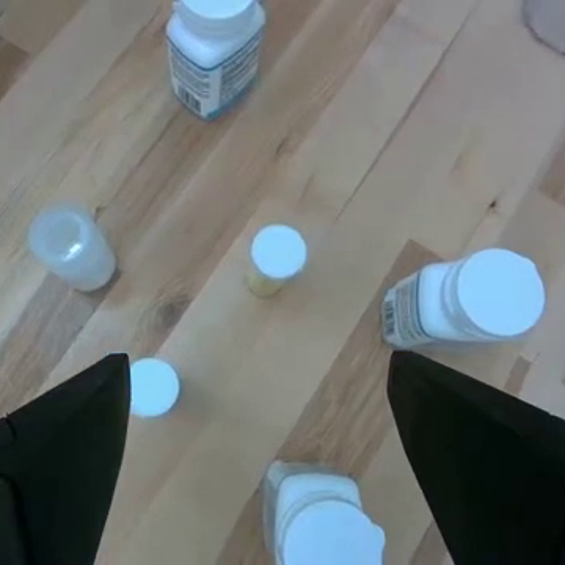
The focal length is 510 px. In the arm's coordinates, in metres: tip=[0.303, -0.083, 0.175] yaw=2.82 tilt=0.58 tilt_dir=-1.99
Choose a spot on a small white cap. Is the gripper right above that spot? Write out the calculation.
Small white cap: pixel (154, 390)
Going straight down, the gripper lands at: (211, 395)
Error right in the image ≈ -0.029 m
Error up in the image ≈ 0.001 m
Image right, in the arm's axes = (cos(yaw), sin(yaw)) = (cos(2.82), sin(2.82)) = (-0.949, 0.316)
Image up, in the arm's axes = (-sin(yaw), cos(yaw)) = (-0.316, -0.949)
Move = error right · image right + error up · image up = -0.029 · (-0.949, 0.316) + 0.001 · (-0.316, -0.949) = (0.027, -0.010) m
Goal = tip + move = (0.303, -0.083) + (0.027, -0.010) = (0.330, -0.093) m
Distance to move = √(0.027² + (-0.010)²) = 0.029 m
Lined up (within 0.02 m)? 0.029 ≥ 0.02, so no
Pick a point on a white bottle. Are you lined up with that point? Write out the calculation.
White bottle: pixel (322, 518)
Going straight down, the gripper lands at: (211, 395)
Error right in the image ≈ 0.039 m
Error up in the image ≈ -0.049 m
Image right, in the arm's axes = (cos(yaw), sin(yaw)) = (cos(2.82), sin(2.82)) = (-0.949, 0.316)
Image up, in the arm's axes = (-sin(yaw), cos(yaw)) = (-0.316, -0.949)
Move = error right · image right + error up · image up = 0.039 · (-0.949, 0.316) + (-0.049) · (-0.316, -0.949) = (-0.022, 0.059) m
Goal = tip + move = (0.303, -0.083) + (-0.022, 0.059) = (0.281, -0.024) m
Distance to move = √((-0.022)² + 0.059²) = 0.063 m
Lined up (within 0.02 m)? 0.063 ≥ 0.02, so no
